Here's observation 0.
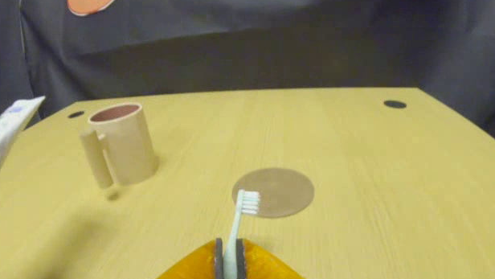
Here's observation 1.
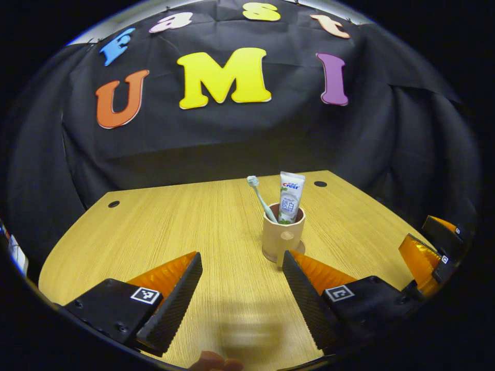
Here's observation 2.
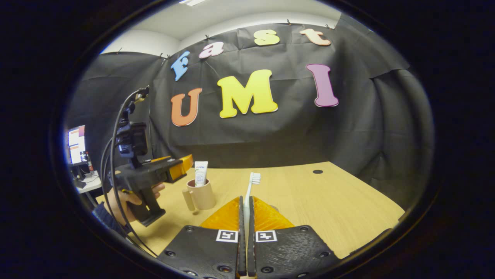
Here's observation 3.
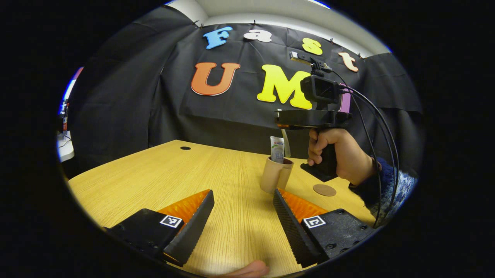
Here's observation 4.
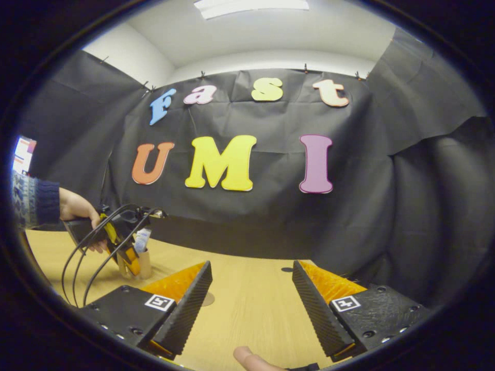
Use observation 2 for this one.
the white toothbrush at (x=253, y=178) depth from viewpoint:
17.4 cm
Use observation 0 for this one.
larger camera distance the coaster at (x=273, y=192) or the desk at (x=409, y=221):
the coaster
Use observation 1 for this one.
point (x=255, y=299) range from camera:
22.4 cm
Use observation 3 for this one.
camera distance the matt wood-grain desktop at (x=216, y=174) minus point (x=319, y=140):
17.1 cm
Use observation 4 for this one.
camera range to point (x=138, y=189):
87.9 cm
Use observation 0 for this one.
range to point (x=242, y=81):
70.0 cm
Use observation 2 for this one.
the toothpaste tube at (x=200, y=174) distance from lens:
34.0 cm
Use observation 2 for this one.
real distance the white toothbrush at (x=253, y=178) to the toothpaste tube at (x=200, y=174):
22.9 cm
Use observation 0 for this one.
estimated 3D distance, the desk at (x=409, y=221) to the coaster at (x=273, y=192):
16.1 cm
